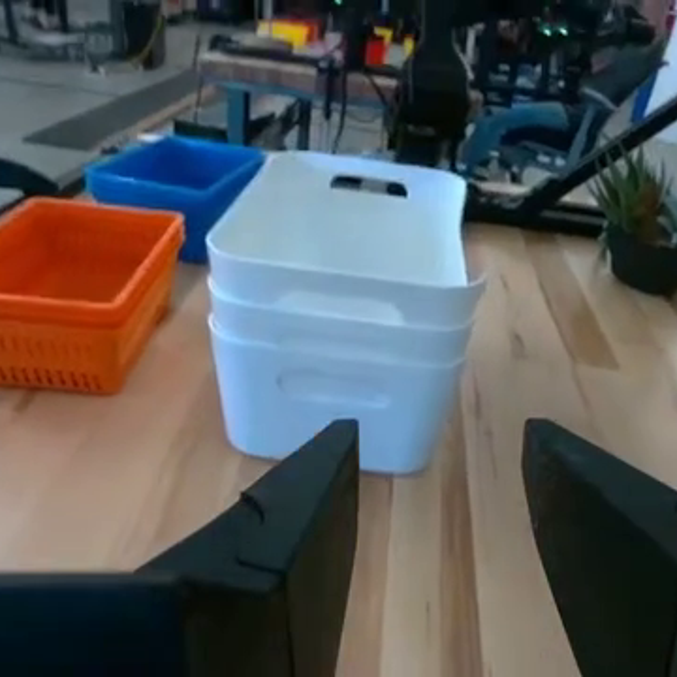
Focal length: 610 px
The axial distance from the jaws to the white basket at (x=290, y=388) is 19.5 cm.
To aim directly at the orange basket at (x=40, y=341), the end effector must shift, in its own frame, down.
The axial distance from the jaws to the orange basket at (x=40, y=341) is 23.3 cm.
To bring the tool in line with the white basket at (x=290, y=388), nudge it left.
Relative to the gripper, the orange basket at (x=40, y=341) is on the left.
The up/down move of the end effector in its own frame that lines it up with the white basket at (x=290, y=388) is 7.5 cm down.
